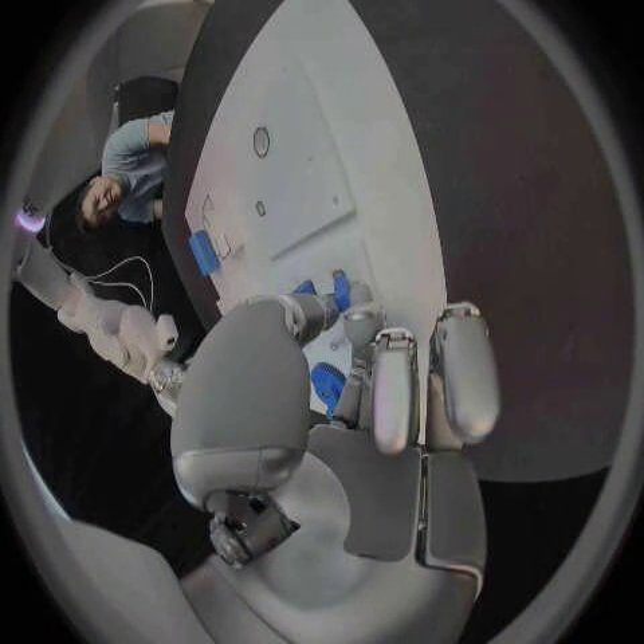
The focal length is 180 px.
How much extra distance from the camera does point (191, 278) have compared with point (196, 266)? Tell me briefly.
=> Looks like 73mm.
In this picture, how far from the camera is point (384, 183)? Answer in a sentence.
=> It's roughly 100mm from the lens.
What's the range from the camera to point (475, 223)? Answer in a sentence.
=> I'd estimate 80mm.
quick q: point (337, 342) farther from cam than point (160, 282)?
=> Nope.
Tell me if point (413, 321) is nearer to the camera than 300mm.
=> Yep.
